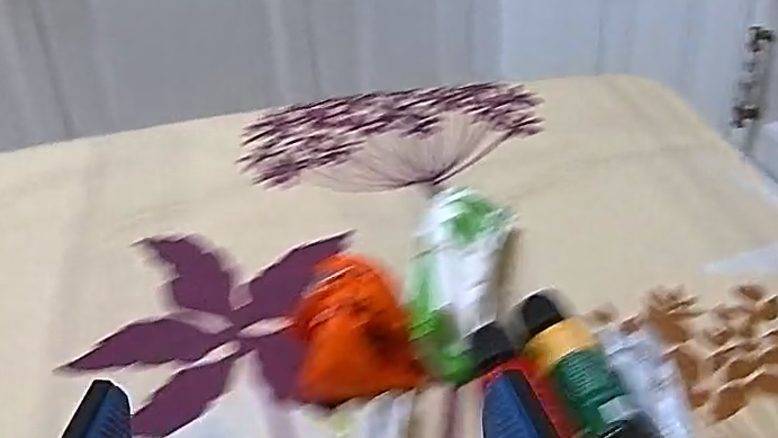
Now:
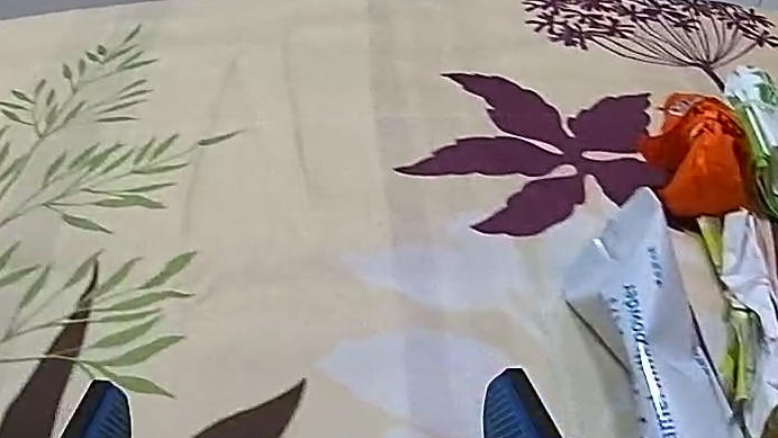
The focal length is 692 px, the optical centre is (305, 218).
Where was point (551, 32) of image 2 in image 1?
[262, 169]
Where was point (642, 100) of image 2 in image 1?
[334, 247]
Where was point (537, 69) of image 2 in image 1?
[236, 220]
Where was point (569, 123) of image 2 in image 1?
[249, 287]
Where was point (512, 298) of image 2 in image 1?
out of view
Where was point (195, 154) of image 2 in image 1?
out of view
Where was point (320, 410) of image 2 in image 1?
out of view
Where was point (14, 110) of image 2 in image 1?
out of view
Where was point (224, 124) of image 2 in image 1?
out of view
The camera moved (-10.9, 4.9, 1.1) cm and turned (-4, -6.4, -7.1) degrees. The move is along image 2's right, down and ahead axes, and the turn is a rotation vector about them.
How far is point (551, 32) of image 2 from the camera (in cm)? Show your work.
Match in image 1: (262, 169)
Lens distortion: too large to triangulate
Estimated depth ~ 34.8 cm
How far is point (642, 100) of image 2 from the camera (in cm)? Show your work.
Match in image 1: (334, 247)
Lens distortion: too large to triangulate
Estimated depth ~ 29.2 cm
